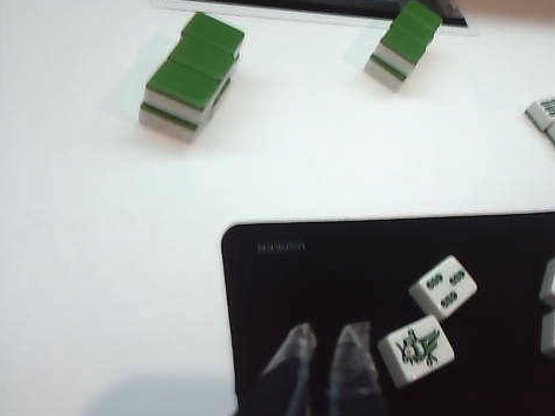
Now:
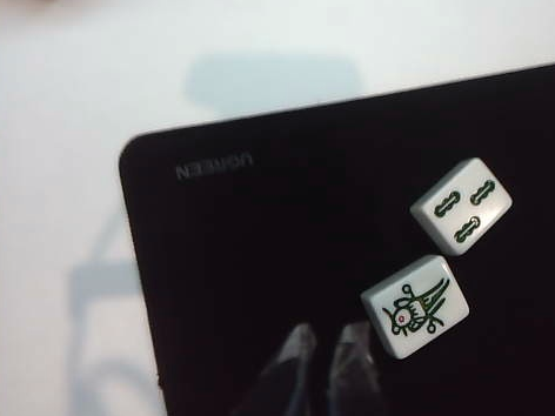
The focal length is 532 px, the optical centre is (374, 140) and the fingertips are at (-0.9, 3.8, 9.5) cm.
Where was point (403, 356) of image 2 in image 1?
[411, 380]
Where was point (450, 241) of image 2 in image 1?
[438, 306]
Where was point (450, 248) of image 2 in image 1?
[439, 311]
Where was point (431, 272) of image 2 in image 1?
[427, 324]
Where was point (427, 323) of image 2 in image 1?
[426, 358]
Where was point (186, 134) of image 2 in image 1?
[265, 227]
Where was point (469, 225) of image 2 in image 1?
[450, 297]
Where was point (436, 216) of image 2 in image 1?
[428, 289]
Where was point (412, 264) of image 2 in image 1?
[415, 320]
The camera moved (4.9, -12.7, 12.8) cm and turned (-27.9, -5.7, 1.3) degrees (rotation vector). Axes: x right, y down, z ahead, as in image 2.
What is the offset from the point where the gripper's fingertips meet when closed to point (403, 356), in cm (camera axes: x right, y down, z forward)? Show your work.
In image 1: (411, 380)
Lens distortion: small
Without the rotation = (411, 380) rotated by (27.9, 5.7, -1.3) degrees = (462, 106)
Disparity in y = 106 - 356 = -250 px
Pixels from centre = 106 - 140 = -34 px
Depth = (focal length * move down - pixels from centre * move ahead) / disparity = (532 * (-12.7) - (-34) * 12.8) / (-250) = (-6756.4 - (-435.2)) / (-250) = -6321.2 / (-250) = 25.3 cm
Right of the camera = (x - centre x) * depth / focal length = (403 - 374) * 25.3 / 532 = 1.4 cm
Down from the camera = (y - centre y) * depth / focal length = (356 - 140) * 25.3 / 532 = 10.3 cm
Offset = (right, down, depth) - fingertips = (1.4, 10.3, 25.3) - (-0.9, 3.8, 9.5) = (2.3, 6.5, 15.8) cm
Is that point where the fingertips would close? no
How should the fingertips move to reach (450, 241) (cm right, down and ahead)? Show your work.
In image 1: (438, 306)
Lens distortion: small
Without the rotation = (438, 306) rotated by (27.9, 5.7, -1.3) degrees = (492, 39)
Disparity in y = 39 - 241 = -202 px
Pixels from centre = 39 - 140 = -101 px
Depth = (focal length * move down - pixels from centre * move ahead) / disparity = (532 * (-12.7) - (-101) * 12.8) / (-202) = (-6756.4 - (-1292.8)) / (-202) = -5463.6 / (-202) = 27.0 cm
Right of the camera = (x - centre x) * depth / focal length = (450 - 374) * 27.0 / 532 = 3.9 cm
Down from the camera = (y - centre y) * depth / focal length = (241 - 140) * 27.0 / 532 = 5.1 cm
Offset = (right, down, depth) - fingertips = (3.9, 5.1, 27.0) - (-0.9, 3.8, 9.5) = (4.8, 1.3, 17.5) cm
Is that point where the fingertips would close? no
